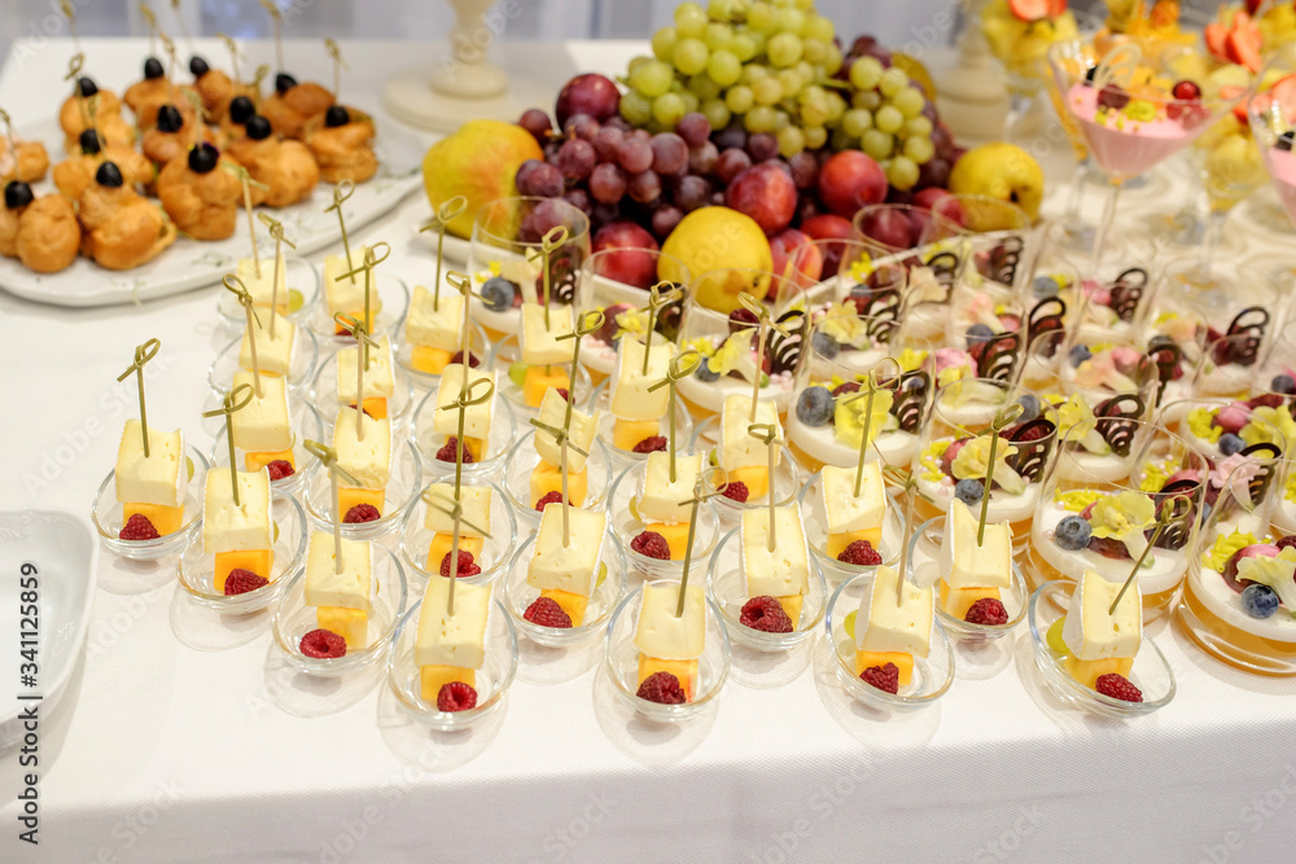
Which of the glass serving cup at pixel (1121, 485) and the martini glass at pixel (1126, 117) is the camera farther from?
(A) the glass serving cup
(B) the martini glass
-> (B)
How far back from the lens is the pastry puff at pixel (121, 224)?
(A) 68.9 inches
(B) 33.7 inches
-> (B)
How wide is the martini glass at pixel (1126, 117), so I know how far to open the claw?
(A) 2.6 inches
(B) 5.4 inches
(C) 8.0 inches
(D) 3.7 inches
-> (D)
